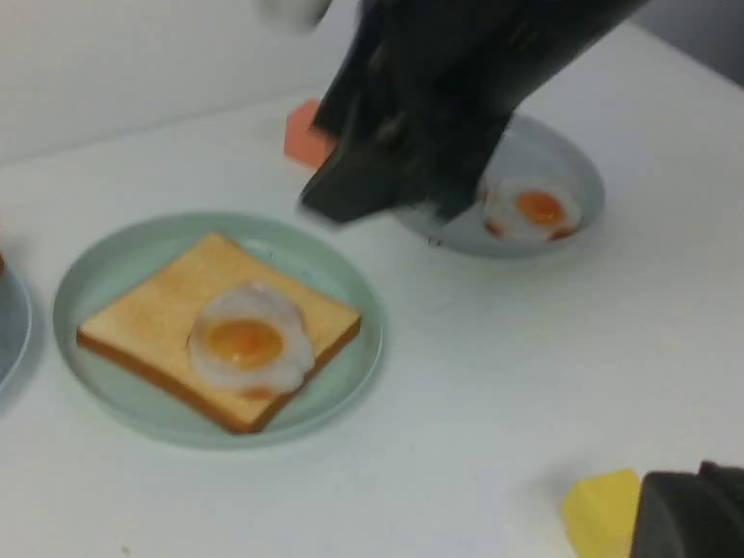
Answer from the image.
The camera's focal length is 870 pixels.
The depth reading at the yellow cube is 0.430 m.
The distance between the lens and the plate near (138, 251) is 0.543 m.
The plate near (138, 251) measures 0.191 m across.
